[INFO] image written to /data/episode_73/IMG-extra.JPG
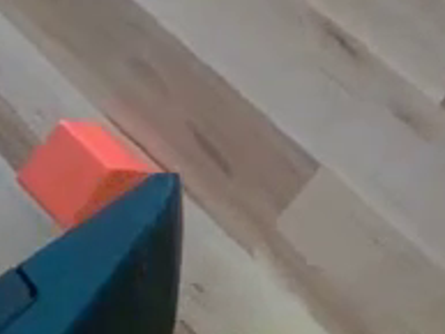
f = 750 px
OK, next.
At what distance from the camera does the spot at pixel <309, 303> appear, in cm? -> 27.9 centimetres
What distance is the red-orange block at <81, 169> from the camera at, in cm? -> 28.2 centimetres
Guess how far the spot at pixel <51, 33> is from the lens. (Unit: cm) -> 32.7 centimetres
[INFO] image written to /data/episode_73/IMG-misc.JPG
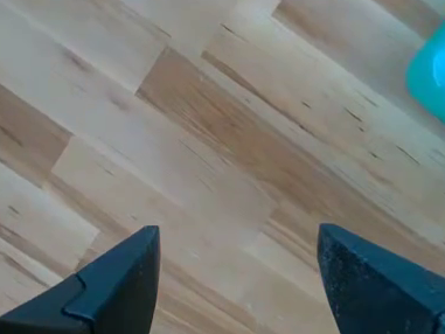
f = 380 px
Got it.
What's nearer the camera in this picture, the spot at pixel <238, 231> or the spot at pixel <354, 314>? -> the spot at pixel <354, 314>
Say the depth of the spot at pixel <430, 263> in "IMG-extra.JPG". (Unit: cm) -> 26.5 centimetres
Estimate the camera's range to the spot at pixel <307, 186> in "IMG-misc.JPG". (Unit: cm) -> 25.5 centimetres
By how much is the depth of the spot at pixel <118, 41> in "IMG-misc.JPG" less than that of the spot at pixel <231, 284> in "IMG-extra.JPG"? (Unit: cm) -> 4.7 centimetres
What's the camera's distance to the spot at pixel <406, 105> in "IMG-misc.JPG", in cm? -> 25.3 centimetres
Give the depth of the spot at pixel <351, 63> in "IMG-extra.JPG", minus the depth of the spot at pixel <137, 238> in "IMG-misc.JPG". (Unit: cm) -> 18.6 centimetres
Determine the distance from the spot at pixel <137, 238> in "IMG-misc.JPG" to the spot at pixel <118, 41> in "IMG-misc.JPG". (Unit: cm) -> 18.5 centimetres
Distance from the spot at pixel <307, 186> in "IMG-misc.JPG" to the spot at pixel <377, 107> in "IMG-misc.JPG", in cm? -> 6.8 centimetres
